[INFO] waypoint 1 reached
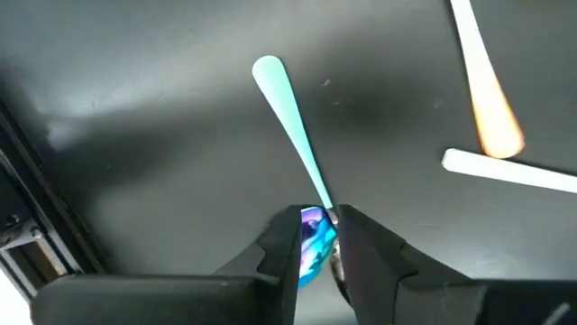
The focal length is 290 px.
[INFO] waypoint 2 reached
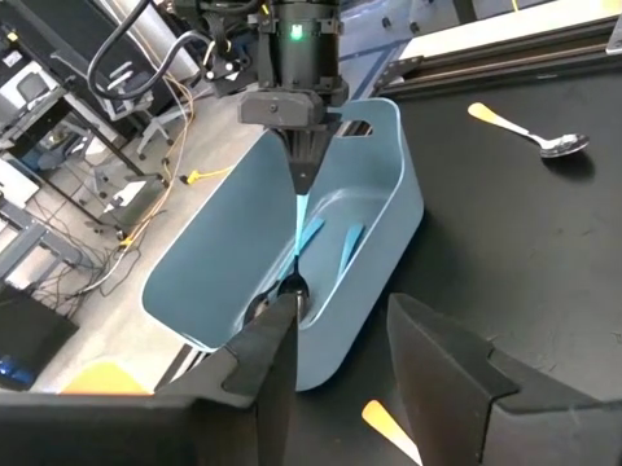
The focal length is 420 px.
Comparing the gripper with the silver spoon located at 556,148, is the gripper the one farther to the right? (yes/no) no
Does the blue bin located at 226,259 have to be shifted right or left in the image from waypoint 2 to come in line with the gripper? right
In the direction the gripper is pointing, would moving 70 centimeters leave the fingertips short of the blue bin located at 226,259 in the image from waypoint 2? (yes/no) no
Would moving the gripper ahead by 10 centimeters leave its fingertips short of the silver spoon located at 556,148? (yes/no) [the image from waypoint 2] yes
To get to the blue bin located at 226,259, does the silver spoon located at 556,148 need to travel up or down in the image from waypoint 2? down
